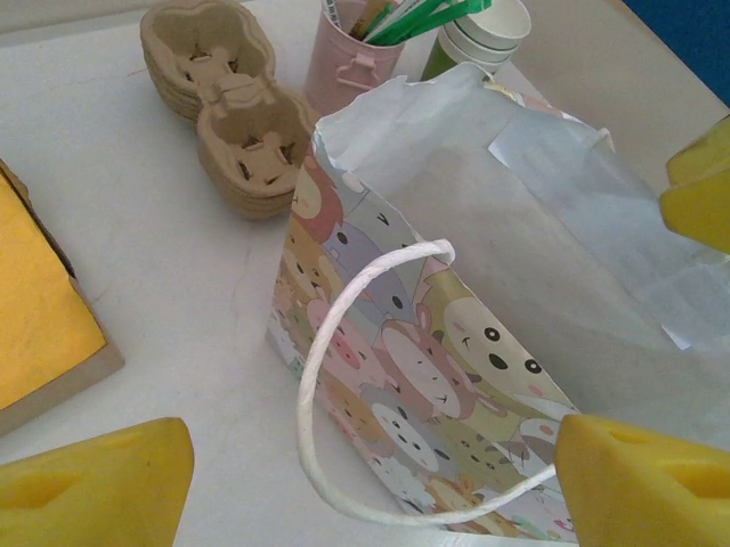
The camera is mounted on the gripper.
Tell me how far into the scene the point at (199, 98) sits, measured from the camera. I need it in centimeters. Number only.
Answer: 38.5
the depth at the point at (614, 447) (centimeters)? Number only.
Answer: 7.4
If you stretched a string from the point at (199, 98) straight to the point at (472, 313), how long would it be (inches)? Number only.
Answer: 13.2
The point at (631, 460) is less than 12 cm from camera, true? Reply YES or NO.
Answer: YES
